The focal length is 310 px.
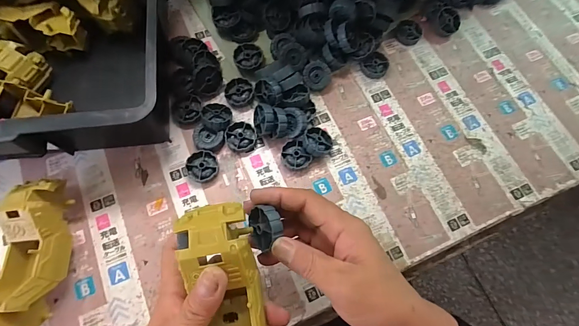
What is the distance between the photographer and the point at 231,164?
394mm

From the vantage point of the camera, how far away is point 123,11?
0.403 meters

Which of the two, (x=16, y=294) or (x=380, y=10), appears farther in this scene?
(x=380, y=10)

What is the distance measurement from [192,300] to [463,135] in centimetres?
38.8

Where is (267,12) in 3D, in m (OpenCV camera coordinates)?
(-0.030, -0.207, 0.431)

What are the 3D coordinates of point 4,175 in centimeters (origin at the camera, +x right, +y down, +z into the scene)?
(-34.1, 1.5, 37.1)

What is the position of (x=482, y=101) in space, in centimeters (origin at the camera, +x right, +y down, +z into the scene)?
(26.5, -8.5, 43.8)

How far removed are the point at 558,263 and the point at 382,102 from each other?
94.4 centimetres

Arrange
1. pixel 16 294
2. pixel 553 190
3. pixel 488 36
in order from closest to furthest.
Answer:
pixel 16 294 → pixel 553 190 → pixel 488 36

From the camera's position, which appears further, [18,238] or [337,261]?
[18,238]

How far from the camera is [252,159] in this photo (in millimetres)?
398

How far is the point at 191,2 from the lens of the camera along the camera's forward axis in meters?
0.471

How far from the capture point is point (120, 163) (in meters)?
0.385

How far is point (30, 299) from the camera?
0.288 meters

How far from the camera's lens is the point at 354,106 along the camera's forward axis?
1.415 feet

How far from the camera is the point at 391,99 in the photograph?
1.438 ft

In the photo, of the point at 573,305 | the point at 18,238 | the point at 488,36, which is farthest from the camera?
the point at 573,305

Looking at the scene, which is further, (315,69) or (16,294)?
(315,69)

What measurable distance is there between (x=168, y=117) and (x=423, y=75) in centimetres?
35.9

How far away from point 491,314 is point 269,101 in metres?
0.980

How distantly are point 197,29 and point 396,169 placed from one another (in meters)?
0.344

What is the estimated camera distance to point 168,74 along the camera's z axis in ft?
1.388

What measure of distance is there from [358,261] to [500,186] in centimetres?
27.2
